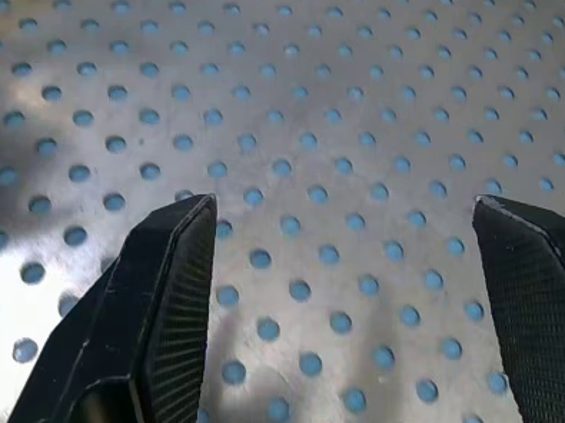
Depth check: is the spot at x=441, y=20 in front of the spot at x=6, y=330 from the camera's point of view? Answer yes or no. no
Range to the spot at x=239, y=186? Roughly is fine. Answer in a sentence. The distance between the camera and the spot at x=239, y=186 comes out to 179 mm.
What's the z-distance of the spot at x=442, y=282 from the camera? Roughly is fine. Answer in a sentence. From the lens, the spot at x=442, y=282 is about 177 mm away.
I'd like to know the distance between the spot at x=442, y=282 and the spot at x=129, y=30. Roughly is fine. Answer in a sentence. The straight-line distance between the spot at x=442, y=282 and the spot at x=129, y=30 is 138 mm.
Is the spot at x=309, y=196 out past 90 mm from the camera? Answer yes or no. yes
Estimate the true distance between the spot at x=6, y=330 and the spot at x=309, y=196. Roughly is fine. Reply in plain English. Straight-line distance, the spot at x=6, y=330 to the spot at x=309, y=196: 95 mm.
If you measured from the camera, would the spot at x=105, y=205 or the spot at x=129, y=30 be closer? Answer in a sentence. Between the spot at x=105, y=205 and the spot at x=129, y=30, the one closer to the camera is the spot at x=105, y=205.
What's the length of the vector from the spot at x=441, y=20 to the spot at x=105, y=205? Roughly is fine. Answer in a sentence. Taking depth into account, the spot at x=441, y=20 and the spot at x=105, y=205 are 158 mm apart.
